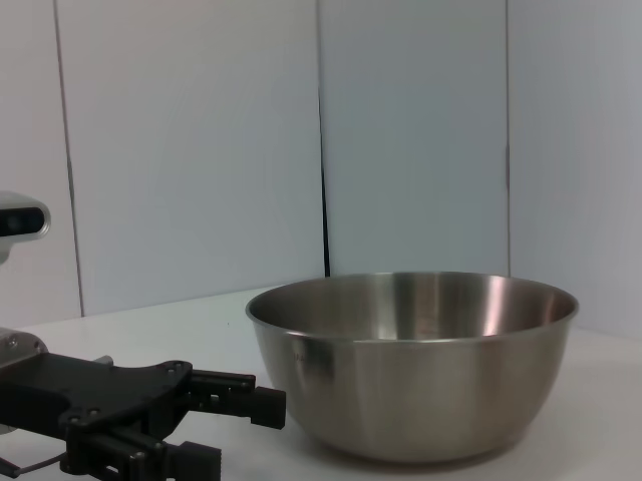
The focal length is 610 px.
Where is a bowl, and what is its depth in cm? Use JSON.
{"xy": [404, 366], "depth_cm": 31.2}
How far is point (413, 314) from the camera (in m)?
0.51
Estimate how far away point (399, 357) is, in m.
0.31
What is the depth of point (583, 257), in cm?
64.4
